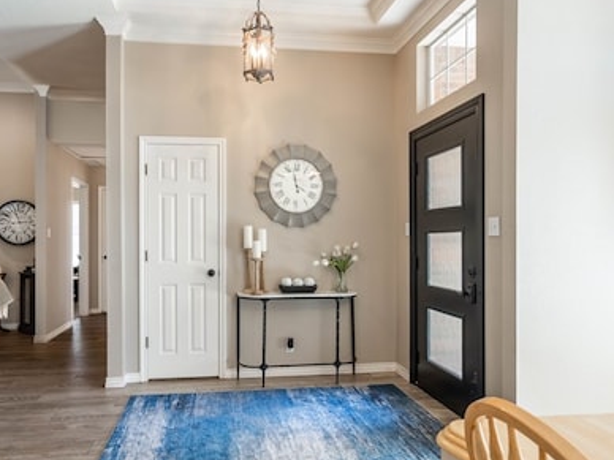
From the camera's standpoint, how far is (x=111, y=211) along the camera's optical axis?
143 inches

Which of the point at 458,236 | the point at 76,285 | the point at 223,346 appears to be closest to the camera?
the point at 458,236

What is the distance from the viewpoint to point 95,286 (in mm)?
7210

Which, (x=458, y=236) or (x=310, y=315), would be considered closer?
(x=458, y=236)

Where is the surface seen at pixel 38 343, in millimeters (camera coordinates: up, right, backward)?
(-1287, -3029, -4927)

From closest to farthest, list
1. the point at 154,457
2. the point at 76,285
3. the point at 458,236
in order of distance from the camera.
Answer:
the point at 154,457, the point at 458,236, the point at 76,285

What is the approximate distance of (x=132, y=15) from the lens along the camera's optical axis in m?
3.60

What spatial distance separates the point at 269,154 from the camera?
3.98m

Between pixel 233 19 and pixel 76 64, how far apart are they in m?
1.80

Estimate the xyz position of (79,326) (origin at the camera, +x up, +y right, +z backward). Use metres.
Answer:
(-1.32, -3.12, -6.02)

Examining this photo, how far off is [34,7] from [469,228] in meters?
3.50

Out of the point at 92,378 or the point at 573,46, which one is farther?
the point at 92,378

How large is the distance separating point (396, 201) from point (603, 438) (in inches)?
122

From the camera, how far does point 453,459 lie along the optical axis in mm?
1033

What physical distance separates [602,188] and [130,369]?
352cm

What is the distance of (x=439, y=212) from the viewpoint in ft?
11.3

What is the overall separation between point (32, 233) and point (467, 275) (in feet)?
17.3

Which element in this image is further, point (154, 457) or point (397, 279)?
point (397, 279)

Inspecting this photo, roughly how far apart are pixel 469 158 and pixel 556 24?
2.84ft

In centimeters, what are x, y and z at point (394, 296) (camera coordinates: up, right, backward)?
(-61, 78, -419)

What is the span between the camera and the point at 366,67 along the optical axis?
420 centimetres

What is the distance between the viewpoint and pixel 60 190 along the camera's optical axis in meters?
5.53

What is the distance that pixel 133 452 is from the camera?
245cm
